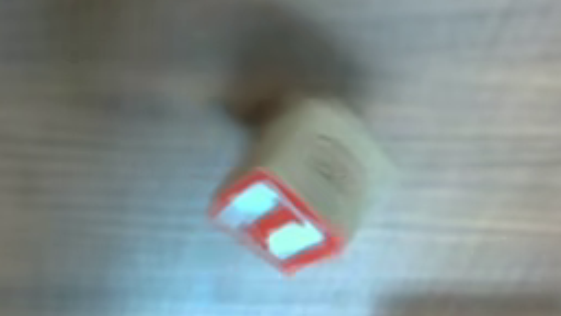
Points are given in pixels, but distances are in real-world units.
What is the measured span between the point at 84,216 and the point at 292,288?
7.1 cm

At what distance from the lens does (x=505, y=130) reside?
21.5 centimetres

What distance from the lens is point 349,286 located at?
235 millimetres

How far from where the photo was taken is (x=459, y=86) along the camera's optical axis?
0.687 ft

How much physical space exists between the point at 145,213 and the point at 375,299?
0.265 ft

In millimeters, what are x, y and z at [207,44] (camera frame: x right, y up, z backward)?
(-21, 31, -200)

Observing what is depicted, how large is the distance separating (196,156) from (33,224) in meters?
0.057

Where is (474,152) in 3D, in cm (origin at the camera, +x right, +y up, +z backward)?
(5.6, 0.1, -21.8)

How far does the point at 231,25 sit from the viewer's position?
19.8cm

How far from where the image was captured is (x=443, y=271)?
9.21 inches

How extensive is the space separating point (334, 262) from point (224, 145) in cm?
5.3

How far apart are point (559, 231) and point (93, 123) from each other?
0.481ft

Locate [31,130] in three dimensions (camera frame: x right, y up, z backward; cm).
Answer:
(-7.4, 0.8, -20.6)

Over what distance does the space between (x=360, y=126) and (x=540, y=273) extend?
0.258 feet

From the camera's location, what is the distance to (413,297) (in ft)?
0.779

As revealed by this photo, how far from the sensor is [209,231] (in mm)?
223

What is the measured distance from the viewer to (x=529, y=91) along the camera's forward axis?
211 millimetres

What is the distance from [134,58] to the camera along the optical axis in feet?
0.656
